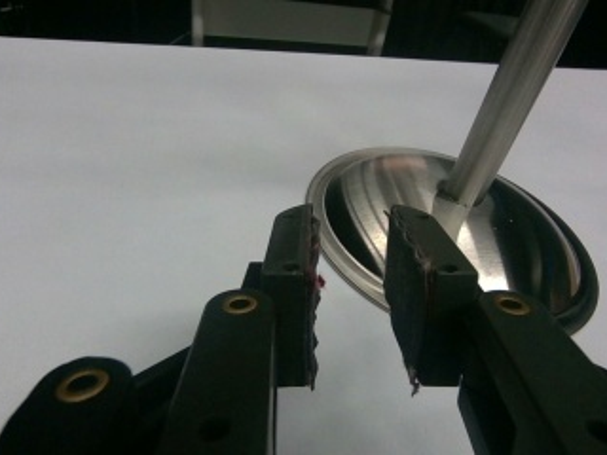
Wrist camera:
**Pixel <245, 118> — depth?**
Around 264 millimetres

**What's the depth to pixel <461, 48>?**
Around 1927 millimetres

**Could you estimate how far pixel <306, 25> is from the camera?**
Around 1571 millimetres

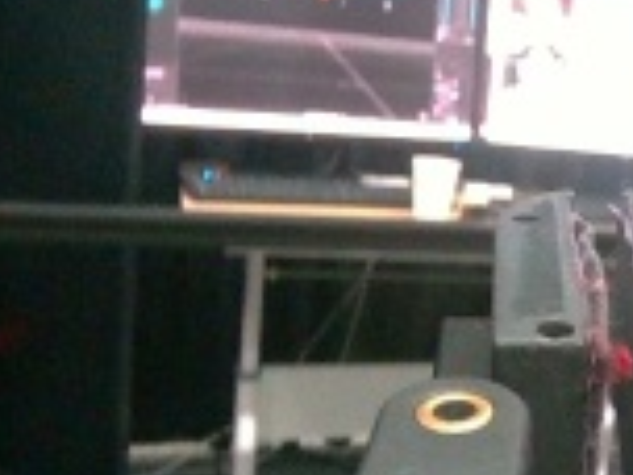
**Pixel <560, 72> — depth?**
Around 1583 millimetres

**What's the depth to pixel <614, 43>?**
Around 1581 millimetres

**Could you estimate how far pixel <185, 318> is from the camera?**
Around 2046 millimetres

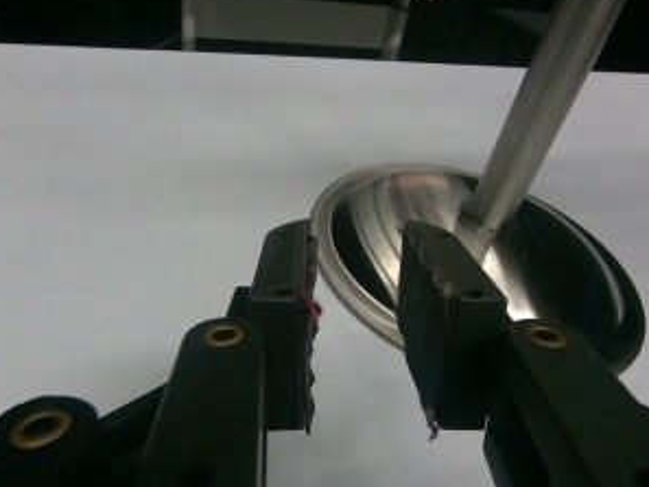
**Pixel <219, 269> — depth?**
Around 177 millimetres

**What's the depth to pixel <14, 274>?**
Around 157 millimetres

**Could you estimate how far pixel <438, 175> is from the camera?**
Around 253 millimetres

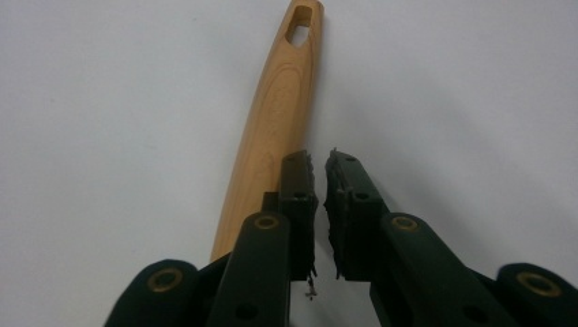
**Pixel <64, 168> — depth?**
Around 124 millimetres

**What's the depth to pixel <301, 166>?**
Around 92 millimetres

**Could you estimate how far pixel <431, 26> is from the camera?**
Around 144 millimetres

